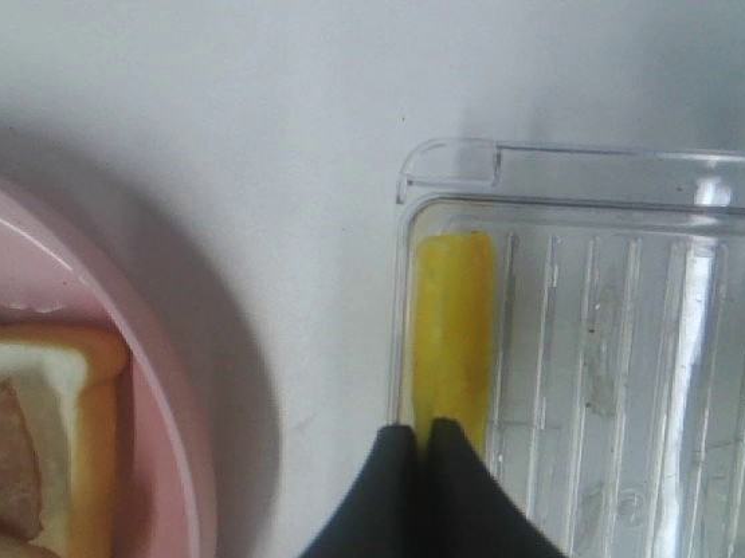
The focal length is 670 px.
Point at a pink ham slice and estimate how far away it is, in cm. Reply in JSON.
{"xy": [8, 475], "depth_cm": 17.4}
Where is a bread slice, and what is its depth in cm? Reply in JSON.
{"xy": [62, 369], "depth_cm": 18.1}
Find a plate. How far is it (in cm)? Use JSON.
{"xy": [40, 271], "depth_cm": 19.5}
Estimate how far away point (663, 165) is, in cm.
18.3
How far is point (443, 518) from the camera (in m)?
0.09
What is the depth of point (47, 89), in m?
0.20
